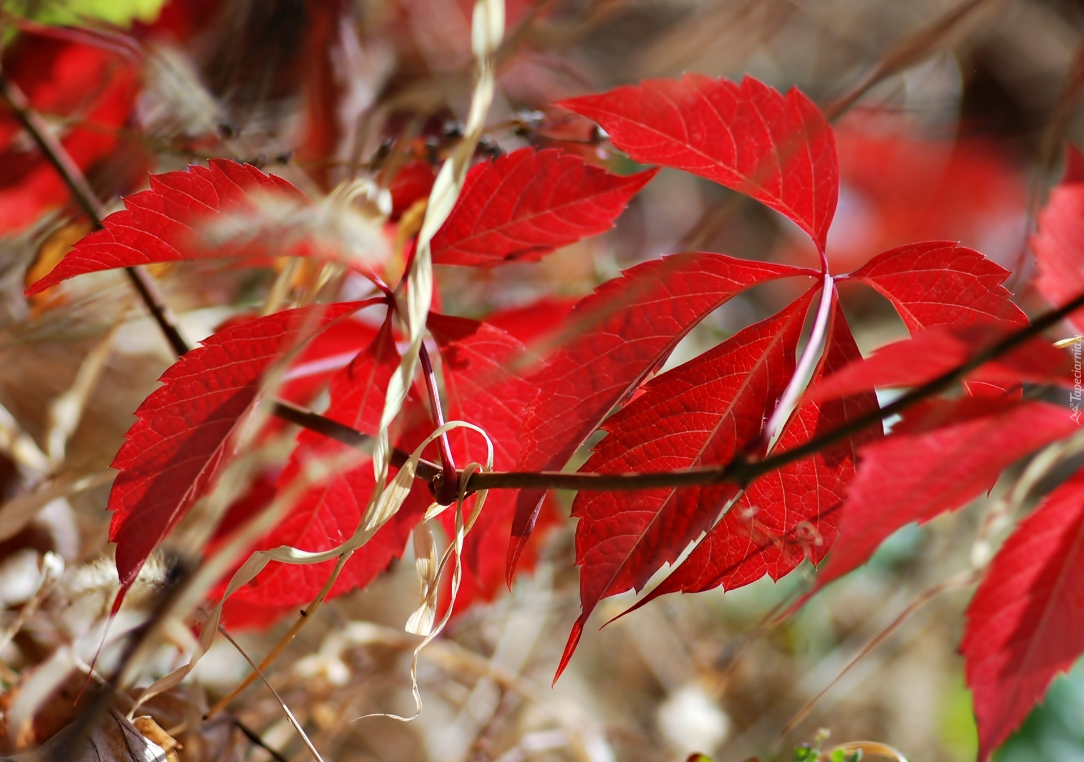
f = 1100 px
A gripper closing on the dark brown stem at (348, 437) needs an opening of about 3 millimetres.
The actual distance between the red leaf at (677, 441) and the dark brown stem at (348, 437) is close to 58 millimetres.
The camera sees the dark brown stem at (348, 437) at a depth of 194 millimetres.
